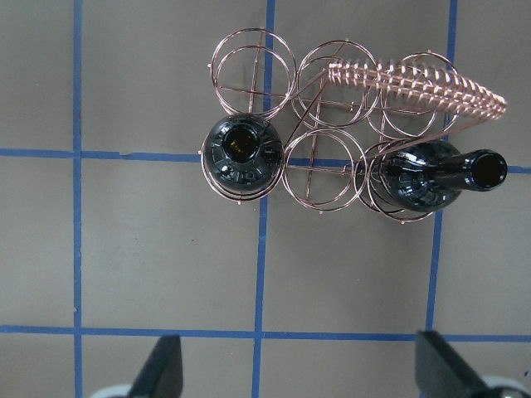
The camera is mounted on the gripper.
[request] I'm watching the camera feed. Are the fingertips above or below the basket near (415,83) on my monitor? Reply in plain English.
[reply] The fingertips appear below the basket near (415,83) in the picture.
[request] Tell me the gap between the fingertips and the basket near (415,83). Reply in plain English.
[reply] The separation between the fingertips and the basket near (415,83) measures 0.130 m.
